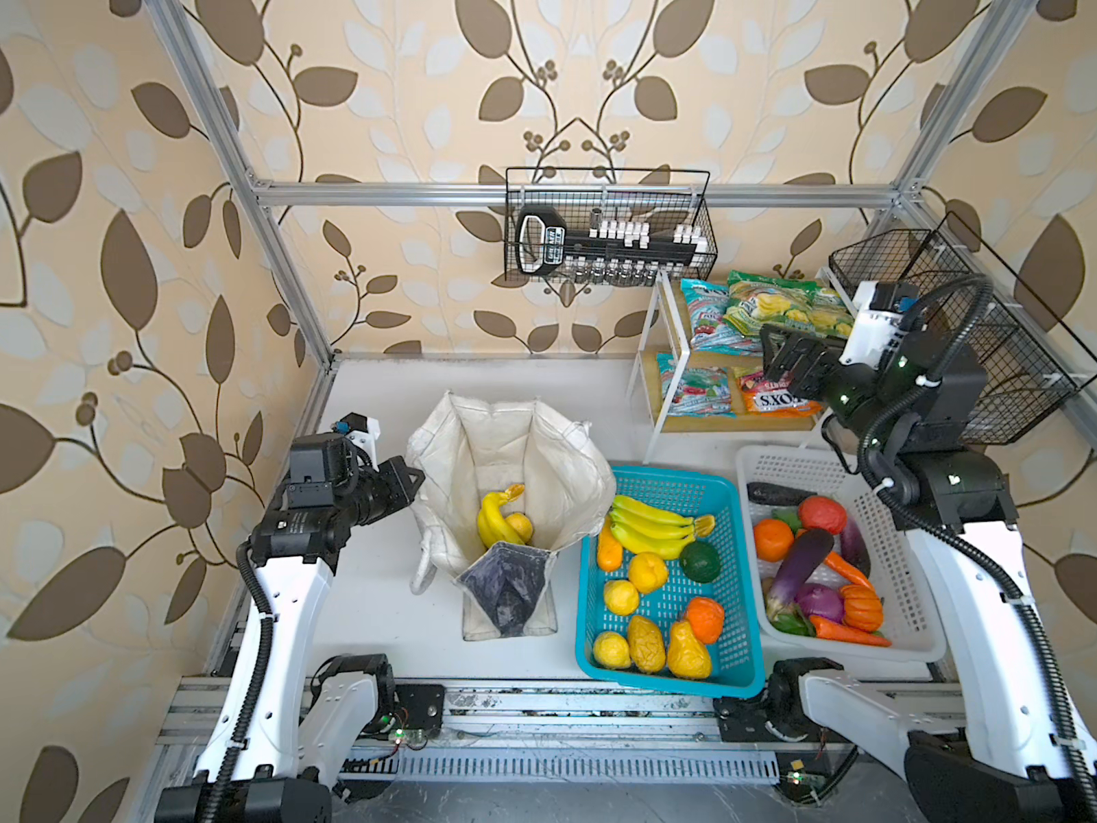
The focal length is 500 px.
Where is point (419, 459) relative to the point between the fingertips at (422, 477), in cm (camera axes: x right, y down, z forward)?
-0.7, -2.7, 1.2
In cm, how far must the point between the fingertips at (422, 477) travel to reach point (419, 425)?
7.9
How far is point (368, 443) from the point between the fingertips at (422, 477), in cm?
11.0
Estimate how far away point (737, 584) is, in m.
0.797
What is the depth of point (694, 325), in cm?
77.6
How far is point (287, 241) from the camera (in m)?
1.031
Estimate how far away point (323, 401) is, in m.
1.163
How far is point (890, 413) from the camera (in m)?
0.461
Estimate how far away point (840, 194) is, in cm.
93.6
